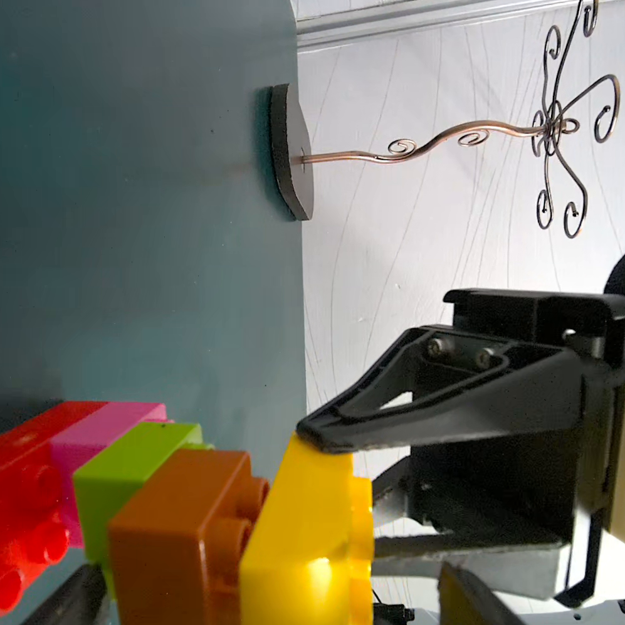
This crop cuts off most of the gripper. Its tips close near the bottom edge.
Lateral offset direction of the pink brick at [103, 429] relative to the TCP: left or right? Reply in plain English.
Measured against the claw, the pink brick at [103, 429] lies left.

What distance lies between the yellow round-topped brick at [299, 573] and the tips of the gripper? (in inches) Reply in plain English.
Straight-line range from the fingertips to the yellow round-topped brick at [299, 573]: 1.3 inches.

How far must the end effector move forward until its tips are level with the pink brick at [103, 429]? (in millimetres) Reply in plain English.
In the pointing direction, the distance still to close between the jaws and the pink brick at [103, 429] is 32 millimetres.

